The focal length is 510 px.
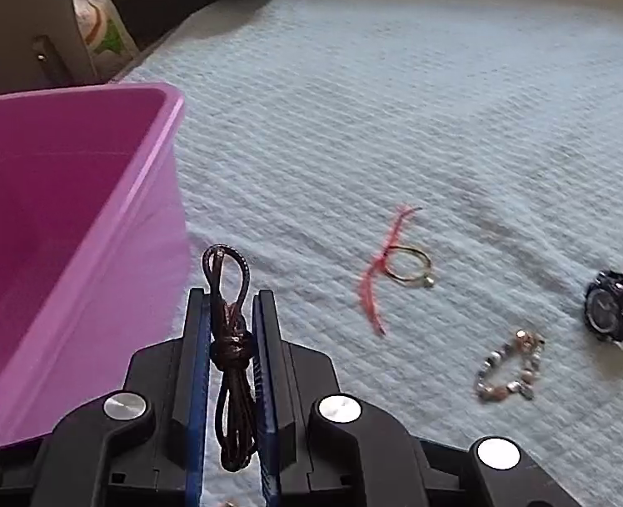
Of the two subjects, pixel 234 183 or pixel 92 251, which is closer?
pixel 92 251

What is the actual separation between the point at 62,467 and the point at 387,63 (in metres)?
0.822

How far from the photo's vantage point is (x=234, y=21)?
3.142ft

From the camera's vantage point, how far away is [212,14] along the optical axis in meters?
0.992

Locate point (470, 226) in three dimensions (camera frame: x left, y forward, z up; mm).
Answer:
(-171, 529, 25)

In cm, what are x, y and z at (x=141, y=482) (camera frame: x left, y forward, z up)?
(2.4, 6.9, -3.5)

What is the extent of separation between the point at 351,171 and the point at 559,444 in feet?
1.263

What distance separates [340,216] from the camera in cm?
55.2

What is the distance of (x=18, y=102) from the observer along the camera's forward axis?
423 millimetres

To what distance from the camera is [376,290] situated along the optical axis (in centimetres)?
47.8

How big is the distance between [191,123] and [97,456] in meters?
0.682

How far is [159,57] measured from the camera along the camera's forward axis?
85.4 centimetres

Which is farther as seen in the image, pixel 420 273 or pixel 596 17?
pixel 596 17

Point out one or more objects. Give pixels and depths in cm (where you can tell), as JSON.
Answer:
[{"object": "black watch", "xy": [615, 304], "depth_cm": 39.8}, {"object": "dark brown cord necklace", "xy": [231, 373]}, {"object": "beaded bracelet", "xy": [509, 365]}, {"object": "red string bracelet", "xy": [401, 265]}]

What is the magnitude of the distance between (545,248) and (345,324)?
22.3 cm

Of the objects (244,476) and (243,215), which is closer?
(244,476)

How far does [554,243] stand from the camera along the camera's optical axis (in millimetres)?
500

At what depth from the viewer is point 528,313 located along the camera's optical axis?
44.3cm
